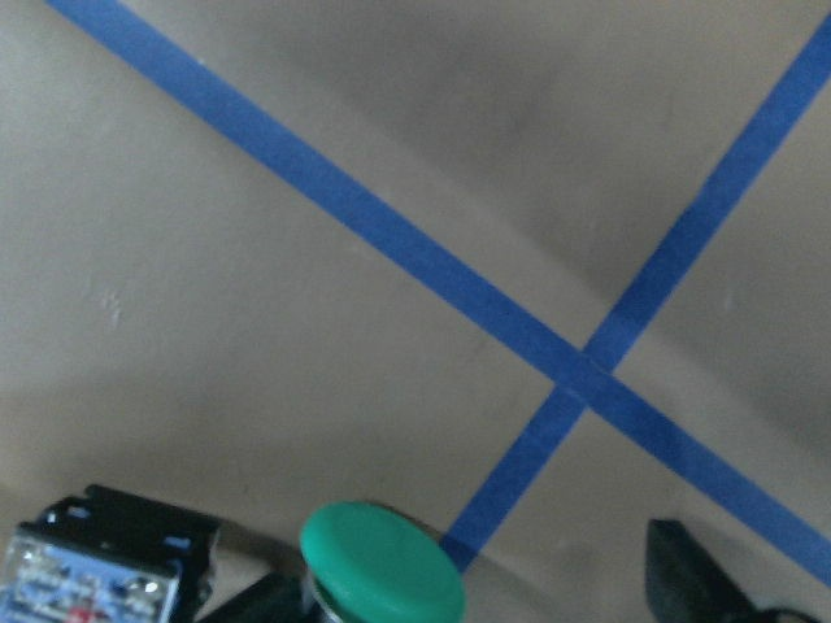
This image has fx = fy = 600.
| the green button horizontal side vs hand | left |
